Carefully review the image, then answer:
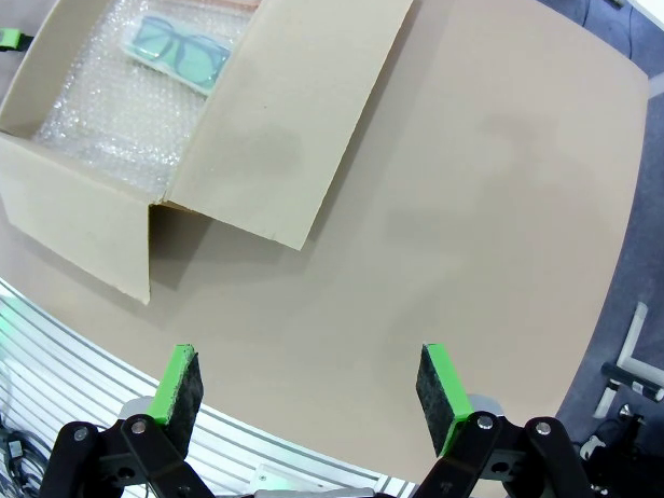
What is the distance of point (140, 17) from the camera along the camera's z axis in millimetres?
382

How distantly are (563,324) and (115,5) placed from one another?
656mm

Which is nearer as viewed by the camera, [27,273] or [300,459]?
[27,273]

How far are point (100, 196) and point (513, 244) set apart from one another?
1.289 ft

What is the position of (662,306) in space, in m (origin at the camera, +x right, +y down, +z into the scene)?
(1.338, 0.226, 1.166)

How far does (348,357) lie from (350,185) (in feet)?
0.556

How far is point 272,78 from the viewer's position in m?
0.301

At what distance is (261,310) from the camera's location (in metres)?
0.383

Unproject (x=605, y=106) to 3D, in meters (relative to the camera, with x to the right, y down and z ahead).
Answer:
(0.330, -0.175, 0.370)

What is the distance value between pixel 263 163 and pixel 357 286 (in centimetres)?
14.8

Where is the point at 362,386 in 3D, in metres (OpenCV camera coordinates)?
(0.031, 0.139, 0.379)

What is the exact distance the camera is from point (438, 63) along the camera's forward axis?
37.6 cm

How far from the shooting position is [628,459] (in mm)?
974

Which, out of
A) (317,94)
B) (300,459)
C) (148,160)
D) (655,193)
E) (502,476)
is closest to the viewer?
(502,476)

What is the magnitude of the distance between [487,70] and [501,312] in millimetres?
261

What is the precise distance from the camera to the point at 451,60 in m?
0.376

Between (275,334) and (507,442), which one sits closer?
(507,442)

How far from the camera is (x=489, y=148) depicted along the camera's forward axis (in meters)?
0.374

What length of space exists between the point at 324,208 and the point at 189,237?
0.143 m

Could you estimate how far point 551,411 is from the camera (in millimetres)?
372

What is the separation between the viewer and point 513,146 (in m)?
0.374

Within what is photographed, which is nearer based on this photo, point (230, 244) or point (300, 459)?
point (230, 244)

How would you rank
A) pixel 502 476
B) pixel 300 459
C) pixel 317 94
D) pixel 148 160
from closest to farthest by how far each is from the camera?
1. pixel 502 476
2. pixel 317 94
3. pixel 148 160
4. pixel 300 459
